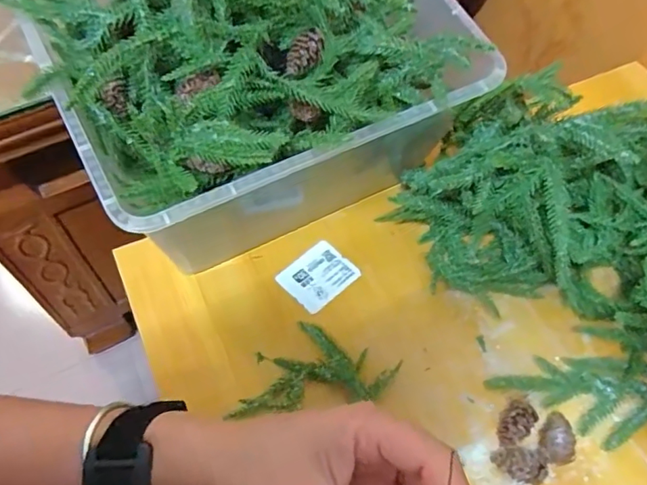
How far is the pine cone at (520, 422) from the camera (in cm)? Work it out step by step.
Edge pixels: (517, 397), (517, 444)
Actual size ≈ 3.3 cm
Size in the image = 444 − 397 = 47 px
Focal length ≈ 530 px
Depth = focal length × actual size ÷ size in the image = 530 × 3.3 ÷ 47 = 37.2 cm
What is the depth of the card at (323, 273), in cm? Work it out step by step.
Edge pixels: (292, 298), (343, 256)
Actual size ≈ 5.6 cm
Size in the image = √((343 − 292)² + (298 − 256)²) = 66 px
Depth = focal length × actual size ÷ size in the image = 530 × 5.6 ÷ 66 = 45.0 cm
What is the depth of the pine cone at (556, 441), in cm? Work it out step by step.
Edge pixels: (556, 411), (556, 465)
Actual size ≈ 3.8 cm
Size in the image = 465 − 411 = 54 px
Depth = focal length × actual size ÷ size in the image = 530 × 3.8 ÷ 54 = 37.3 cm
